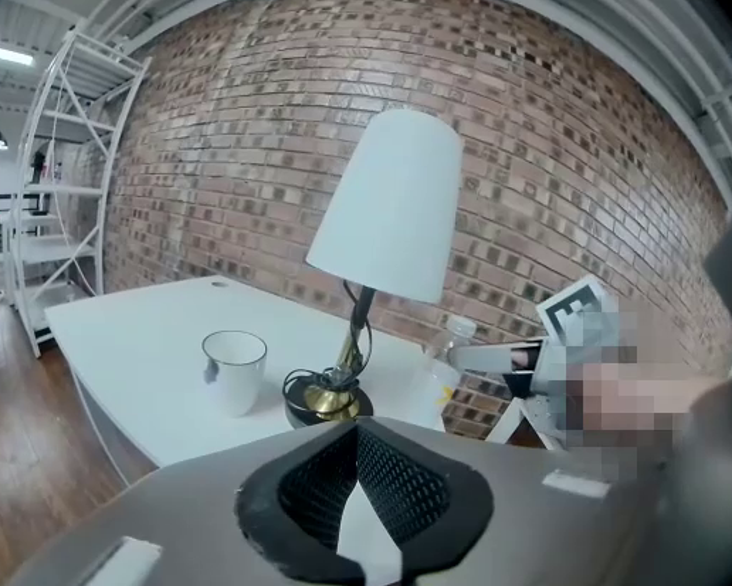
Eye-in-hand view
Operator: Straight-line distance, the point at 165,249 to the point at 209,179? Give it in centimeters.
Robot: Close to 41.2 centimeters.
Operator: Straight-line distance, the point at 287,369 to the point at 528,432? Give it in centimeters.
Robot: Close to 97.3 centimeters.
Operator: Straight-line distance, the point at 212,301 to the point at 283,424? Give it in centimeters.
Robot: Close to 44.1 centimeters.
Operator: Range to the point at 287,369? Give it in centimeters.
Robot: The point at 287,369 sits about 35.7 centimeters away.
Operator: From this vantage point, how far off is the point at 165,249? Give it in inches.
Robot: Around 29.9 inches.
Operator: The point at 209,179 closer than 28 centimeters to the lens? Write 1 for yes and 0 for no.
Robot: 0
